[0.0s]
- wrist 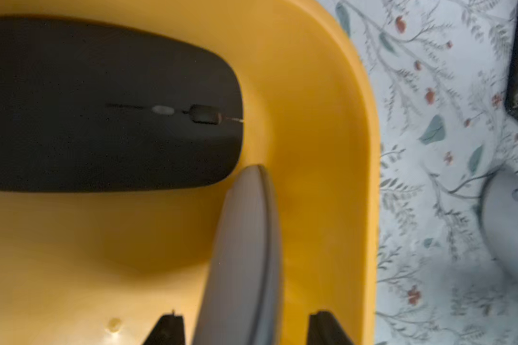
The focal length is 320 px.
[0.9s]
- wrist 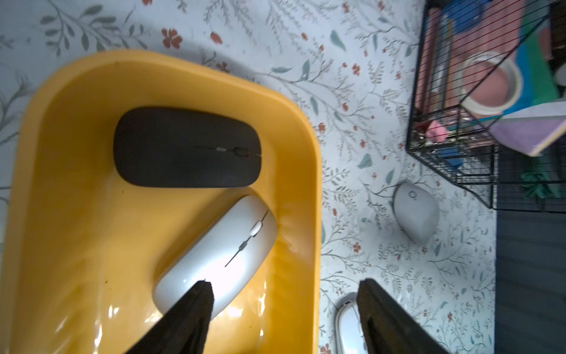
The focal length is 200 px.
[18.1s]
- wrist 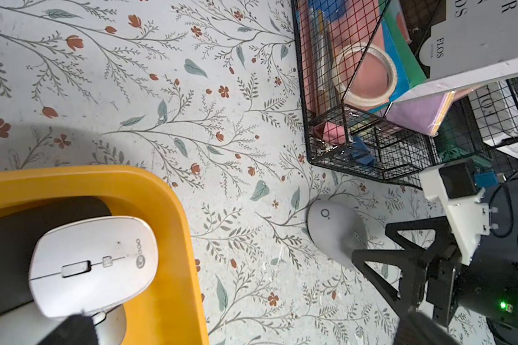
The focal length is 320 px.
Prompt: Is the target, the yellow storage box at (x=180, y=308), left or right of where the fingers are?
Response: left

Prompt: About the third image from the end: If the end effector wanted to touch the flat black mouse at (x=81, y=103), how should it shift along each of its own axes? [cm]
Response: left by 5.5, up by 5.1 and forward by 4.2

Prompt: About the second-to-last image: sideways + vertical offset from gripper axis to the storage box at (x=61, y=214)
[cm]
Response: left by 11.8 and up by 2.4

